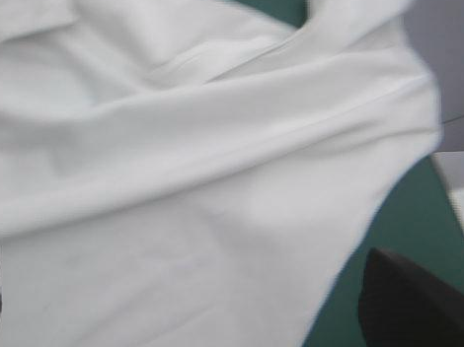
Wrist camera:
Input: For the white cloth near (158, 184), what's the left/right correction for the gripper? Answer in a sentence.
Output: The lateral move that lines the hand up with the white cloth near (158, 184) is 1.4 cm to the left.
Input: How far is it, along the gripper's heading, from the fingertips to the white cloth near (158, 184)? Answer in a sentence.
Output: In the gripper's forward direction, the gap from the tips to the white cloth near (158, 184) measures 21.6 cm.
